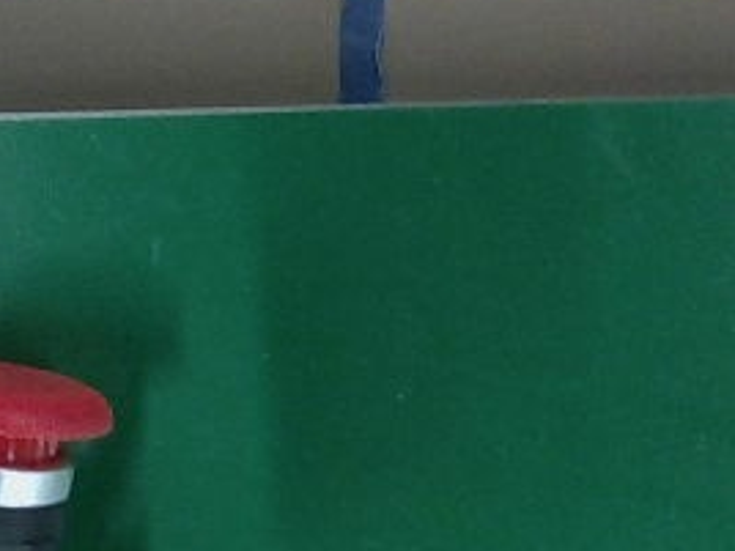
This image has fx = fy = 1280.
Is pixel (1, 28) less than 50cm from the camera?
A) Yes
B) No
A)

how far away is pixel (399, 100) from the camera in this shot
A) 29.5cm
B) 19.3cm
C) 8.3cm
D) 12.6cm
A)

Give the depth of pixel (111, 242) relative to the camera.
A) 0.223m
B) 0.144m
A)

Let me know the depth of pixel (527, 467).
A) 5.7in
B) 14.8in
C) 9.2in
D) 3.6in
C)

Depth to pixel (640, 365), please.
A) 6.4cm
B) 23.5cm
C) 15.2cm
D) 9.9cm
B)

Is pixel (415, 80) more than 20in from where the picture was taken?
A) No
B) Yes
A)

